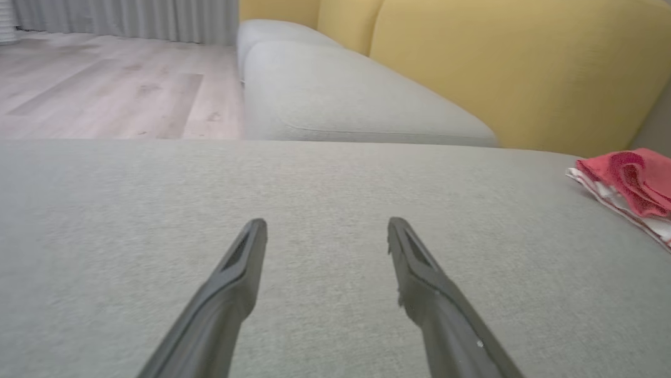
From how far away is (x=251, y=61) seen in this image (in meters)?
1.209

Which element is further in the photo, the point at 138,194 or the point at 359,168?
the point at 359,168

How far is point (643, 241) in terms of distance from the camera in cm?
31.6

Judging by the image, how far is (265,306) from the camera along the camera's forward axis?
0.584 feet

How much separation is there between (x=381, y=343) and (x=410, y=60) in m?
1.222

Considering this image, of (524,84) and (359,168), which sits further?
(524,84)

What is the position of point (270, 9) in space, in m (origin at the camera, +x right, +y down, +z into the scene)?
(-0.526, -1.448, 2.488)

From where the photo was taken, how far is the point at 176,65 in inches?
89.25

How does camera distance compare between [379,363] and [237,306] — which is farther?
[379,363]

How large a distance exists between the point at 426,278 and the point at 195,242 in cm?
18.3

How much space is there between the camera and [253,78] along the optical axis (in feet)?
3.316

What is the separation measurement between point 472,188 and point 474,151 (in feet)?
0.558

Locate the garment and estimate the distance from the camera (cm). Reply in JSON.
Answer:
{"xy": [656, 195], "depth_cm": 32.5}

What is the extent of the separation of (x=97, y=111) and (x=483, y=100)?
1.568 metres

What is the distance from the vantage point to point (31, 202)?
227 mm

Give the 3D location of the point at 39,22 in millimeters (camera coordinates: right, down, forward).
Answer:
(-2875, -1623, 2779)

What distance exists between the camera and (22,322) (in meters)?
0.146

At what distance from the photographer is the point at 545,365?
0.584ft
